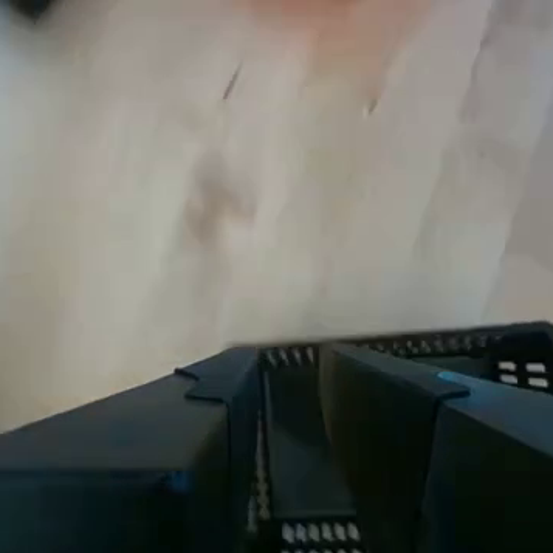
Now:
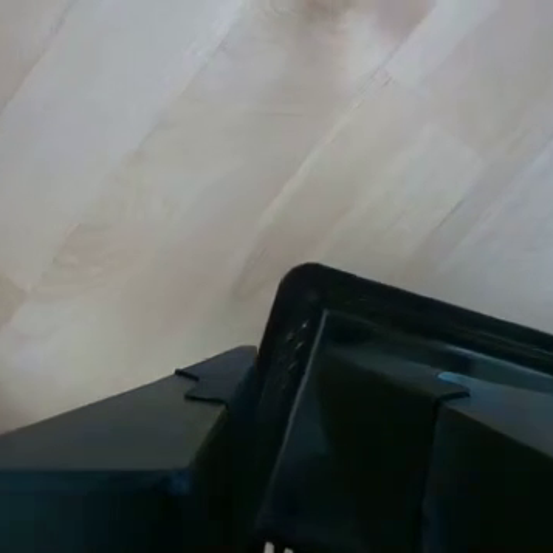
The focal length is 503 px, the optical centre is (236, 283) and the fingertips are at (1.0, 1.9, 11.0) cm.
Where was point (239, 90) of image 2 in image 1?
[177, 274]
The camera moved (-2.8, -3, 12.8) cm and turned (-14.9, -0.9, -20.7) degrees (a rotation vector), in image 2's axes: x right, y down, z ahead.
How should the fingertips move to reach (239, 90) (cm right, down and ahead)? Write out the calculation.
In image 1: (177, 274)
Lens distortion: small
With the camera's turn undone = (177, 274) rotated by (14.9, 0.9, 20.7) degrees = (214, 122)
Disparity in y = 122 - 90 = 32 px
Pixels from centre = 122 - 283 = -161 px
Depth = (focal length * move down - pixels from centre * move ahead) / disparity = (503 * (-3) - (-161) * 12.8) / 32 = (-1509 - (-2060.8)) / 32 = 551.8 / 32 = 17.2 cm
Right of the camera = (x - centre x) * depth / focal length = (239 - 236) * 17.2 / 503 = 0.1 cm
Down from the camera = (y - centre y) * depth / focal length = (90 - 283) * 17.2 / 503 = -6.6 cm
From the fingertips = (right, down, depth) - fingertips = (0.1, -6.6, 17.2) - (1.0, 1.9, 11.0) = (-0.9, -8.5, 6.2) cm
Between the fingers? no
